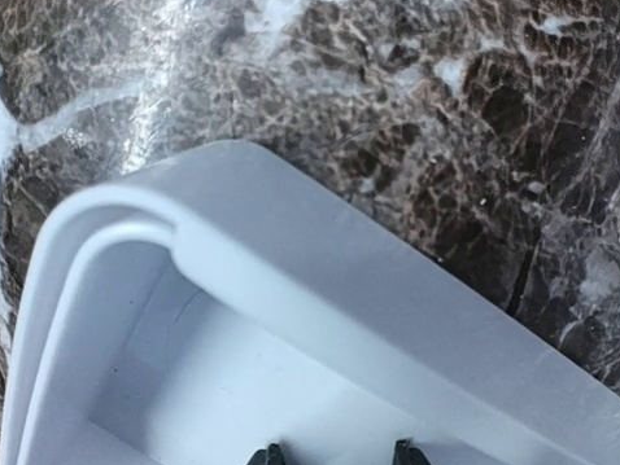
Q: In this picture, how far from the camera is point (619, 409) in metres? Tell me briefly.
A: Looks like 0.081 metres.
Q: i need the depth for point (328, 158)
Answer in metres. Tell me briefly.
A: 0.076 metres from the camera.
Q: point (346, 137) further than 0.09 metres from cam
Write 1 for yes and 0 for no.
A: 0
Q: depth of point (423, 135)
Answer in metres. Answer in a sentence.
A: It's about 0.073 metres away.
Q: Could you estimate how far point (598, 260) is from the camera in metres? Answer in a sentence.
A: It's about 0.076 metres away.
